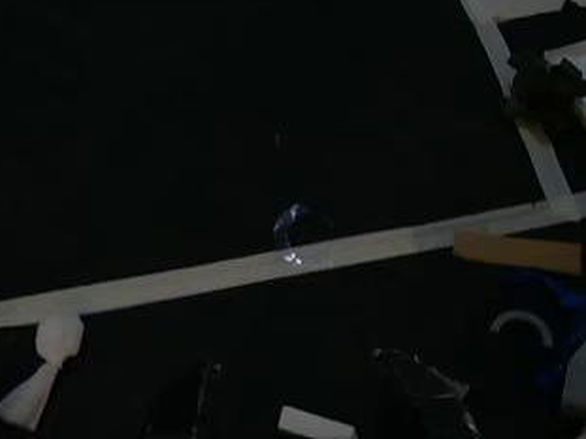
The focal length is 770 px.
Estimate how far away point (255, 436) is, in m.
0.78
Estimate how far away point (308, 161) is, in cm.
92.1
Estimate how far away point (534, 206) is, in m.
0.86
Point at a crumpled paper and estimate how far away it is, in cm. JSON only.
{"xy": [40, 372], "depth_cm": 82.2}
